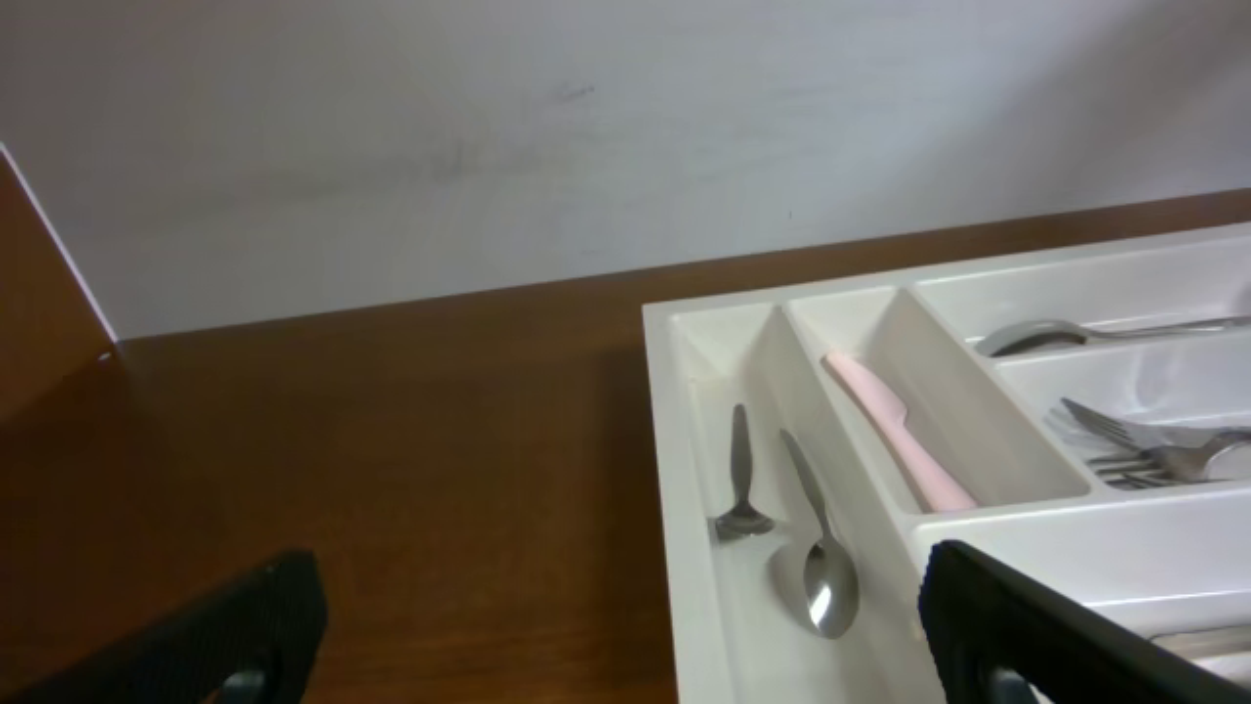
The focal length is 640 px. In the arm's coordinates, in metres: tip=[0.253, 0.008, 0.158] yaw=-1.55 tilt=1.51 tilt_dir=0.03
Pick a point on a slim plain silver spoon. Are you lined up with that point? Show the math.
Slim plain silver spoon: at (831, 583)
Where the gripper would land if lowered straight down: below the image
Offset right in the image ~ 0.067 m
Offset up in the image ~ 0.118 m
Image right, in the arm's axes = (cos(yaw), sin(yaw)) = (cos(-1.55), sin(-1.55)) = (0.021, -1.000)
Image up, in the arm's axes = (-sin(yaw), cos(yaw)) = (1.000, 0.021)
Move = offset right * image right + offset up * image up = 0.067 * (0.021, -1.000) + 0.118 * (1.000, 0.021) = (0.119, -0.065) m
Goal = tip + move = (0.253, 0.008) + (0.119, -0.065) = (0.372, -0.057) m
Distance to move = sqrt(0.119**2 + (-0.065)**2) = 0.136 m
Lined up (within 0.02 m)? 0.136 >= 0.02, so no
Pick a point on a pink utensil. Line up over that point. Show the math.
Pink utensil: at (945, 495)
Where the gripper would land if lowered straight down: below the image
Offset right in the image ~ 0.134 m
Offset up in the image ~ 0.164 m
Image right, in the arm's axes = (cos(yaw), sin(yaw)) = (cos(-1.55), sin(-1.55)) = (0.021, -1.000)
Image up, in the arm's axes = (-sin(yaw), cos(yaw)) = (1.000, 0.021)
Move = offset right * image right + offset up * image up = 0.134 * (0.021, -1.000) + 0.164 * (1.000, 0.021) = (0.167, -0.131) m
Goal = tip + move = (0.253, 0.008) + (0.167, -0.131) = (0.420, -0.123) m
Distance to move = sqrt(0.167**2 + (-0.131)**2) = 0.212 m
Lined up to begin with (within 0.02 m)? 0.212 >= 0.02, so no
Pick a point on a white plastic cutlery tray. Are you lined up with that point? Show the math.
White plastic cutlery tray: at (1140, 550)
Where the gripper would land if lowered straight down: below the image
Offset right in the image ~ 0.185 m
Offset up in the image ~ 0.110 m
Image right, in the arm's axes = (cos(yaw), sin(yaw)) = (cos(-1.55), sin(-1.55)) = (0.021, -1.000)
Image up, in the arm's axes = (-sin(yaw), cos(yaw)) = (1.000, 0.021)
Move = offset right * image right + offset up * image up = 0.185 * (0.021, -1.000) + 0.110 * (1.000, 0.021) = (0.114, -0.183) m
Goal = tip + move = (0.253, 0.008) + (0.114, -0.183) = (0.367, -0.175) m
Distance to move = sqrt(0.114**2 + (-0.183)**2) = 0.216 m
Lined up (within 0.02 m)? 0.216 >= 0.02, so no
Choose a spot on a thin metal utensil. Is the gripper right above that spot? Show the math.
Thin metal utensil: at (739, 525)
Where the gripper would land if lowered straight down: below the image
Offset right in the image ~ 0.035 m
Offset up in the image ~ 0.164 m
Image right, in the arm's axes = (cos(yaw), sin(yaw)) = (cos(-1.55), sin(-1.55)) = (0.021, -1.000)
Image up, in the arm's axes = (-sin(yaw), cos(yaw)) = (1.000, 0.021)
Move = offset right * image right + offset up * image up = 0.035 * (0.021, -1.000) + 0.164 * (1.000, 0.021) = (0.165, -0.032) m
Goal = tip + move = (0.253, 0.008) + (0.165, -0.032) = (0.418, -0.024) m
Distance to move = sqrt(0.165**2 + (-0.032)**2) = 0.168 m
Lined up (within 0.02 m)? 0.168 >= 0.02, so no
